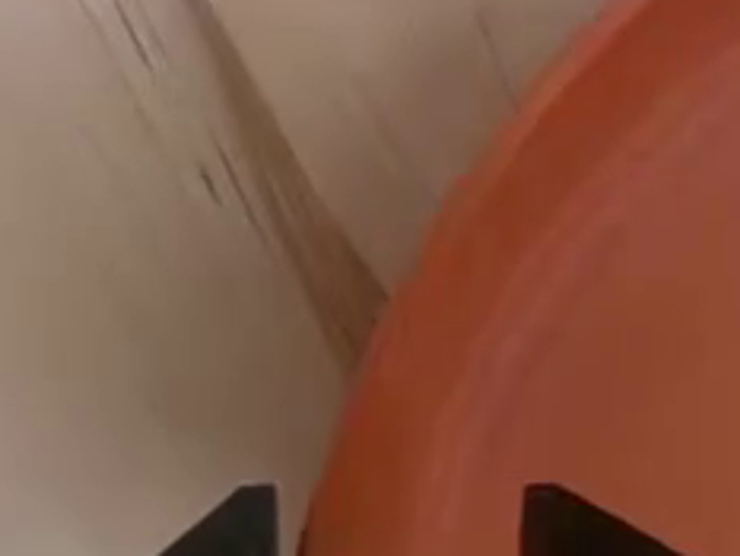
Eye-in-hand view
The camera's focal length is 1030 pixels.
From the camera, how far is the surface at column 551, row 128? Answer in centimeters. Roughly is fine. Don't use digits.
eleven centimetres

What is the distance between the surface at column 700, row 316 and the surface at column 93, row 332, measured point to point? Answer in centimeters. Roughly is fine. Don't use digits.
seven centimetres

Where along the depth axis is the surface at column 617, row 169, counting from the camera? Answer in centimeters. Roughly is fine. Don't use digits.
twelve centimetres

